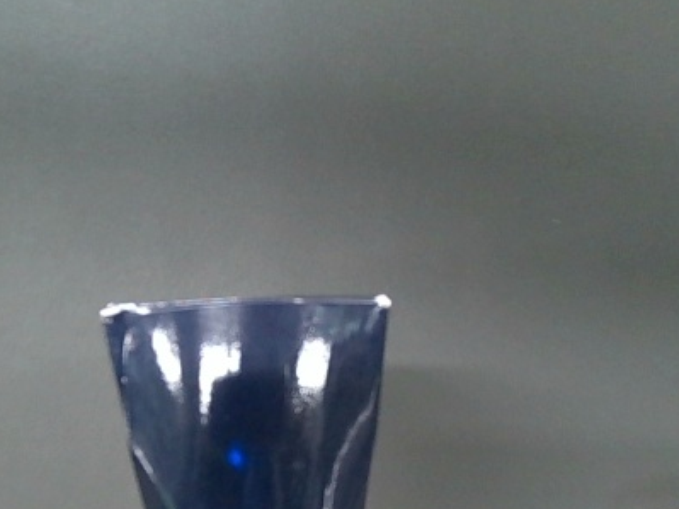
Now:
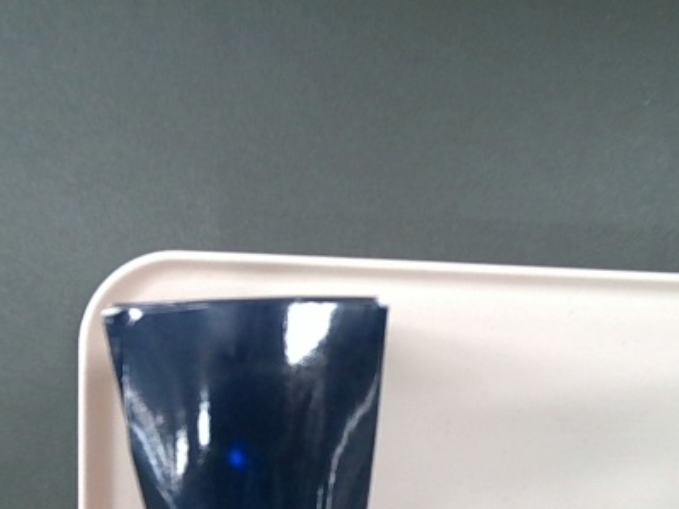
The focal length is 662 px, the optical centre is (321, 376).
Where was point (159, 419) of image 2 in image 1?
moved
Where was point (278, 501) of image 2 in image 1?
moved
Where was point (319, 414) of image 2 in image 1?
moved
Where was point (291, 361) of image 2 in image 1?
moved
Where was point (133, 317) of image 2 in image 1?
moved
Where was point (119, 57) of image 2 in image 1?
[644, 369]
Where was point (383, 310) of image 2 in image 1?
moved
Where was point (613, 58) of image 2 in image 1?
out of view
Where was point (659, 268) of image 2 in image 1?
out of view
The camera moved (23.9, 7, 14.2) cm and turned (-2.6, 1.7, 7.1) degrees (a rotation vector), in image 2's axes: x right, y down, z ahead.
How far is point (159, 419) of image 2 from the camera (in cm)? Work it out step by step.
Match in image 1: it moved, so can't triangulate
Estimated depth ≈ 11.3 cm
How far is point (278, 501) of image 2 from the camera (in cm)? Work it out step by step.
Match in image 1: it moved, so can't triangulate
Estimated depth ≈ 11.2 cm
